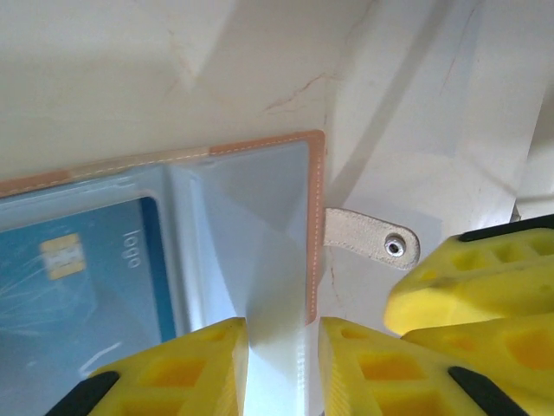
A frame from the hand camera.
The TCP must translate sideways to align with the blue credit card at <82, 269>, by 0.05 metres to the left.
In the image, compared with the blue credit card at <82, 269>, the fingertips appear lower.
